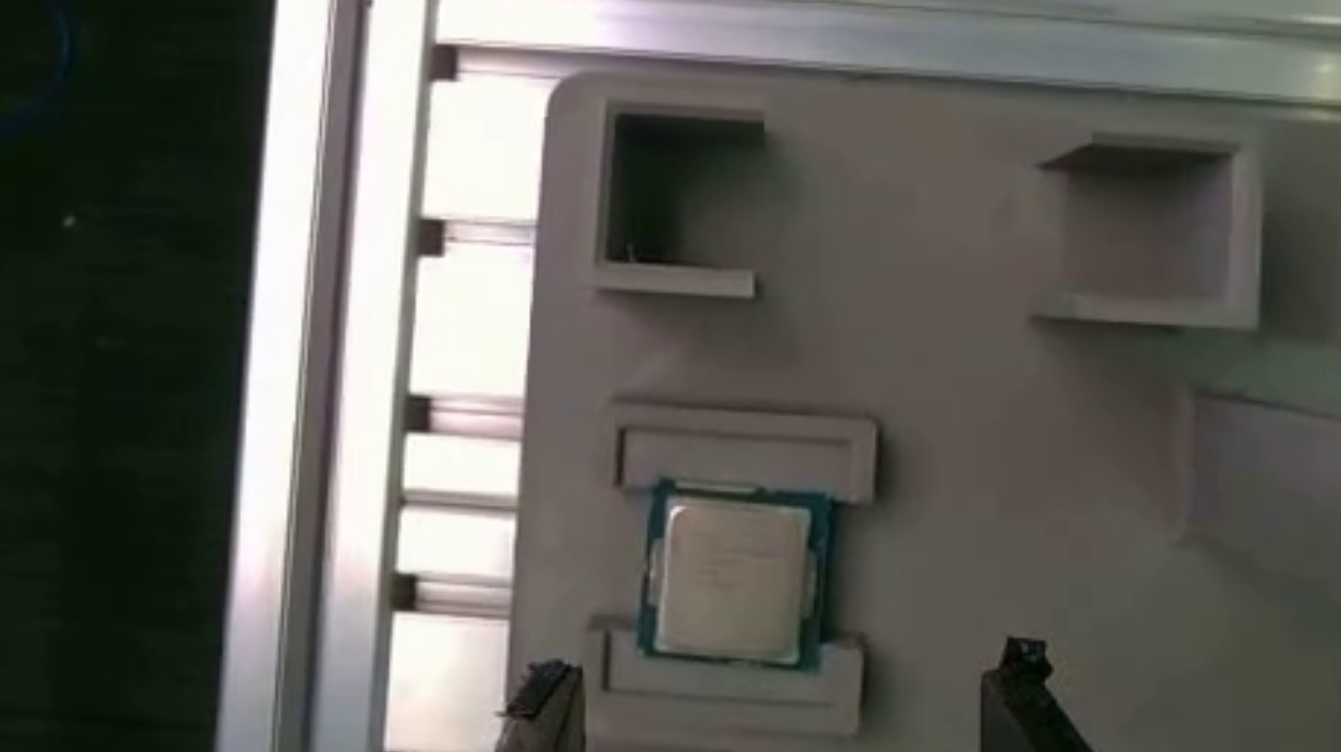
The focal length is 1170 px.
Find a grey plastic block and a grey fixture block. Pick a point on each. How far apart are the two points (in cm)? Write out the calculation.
Grey plastic block: at (654, 440), depth ≈ 24.4 cm
Grey fixture block: at (1163, 206), depth ≈ 24.6 cm
Gap across the image ≈ 11.9 cm
Depth gap = 24.6 - 24.4 = 0.2 cm
Distance = sqrt(gap across the image^2 + depth gap^2) = sqrt(11.9^2 + 0.2^2) = 11.9 cm
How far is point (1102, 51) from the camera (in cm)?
26.3
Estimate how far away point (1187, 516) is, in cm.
24.8
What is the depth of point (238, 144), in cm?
112.6
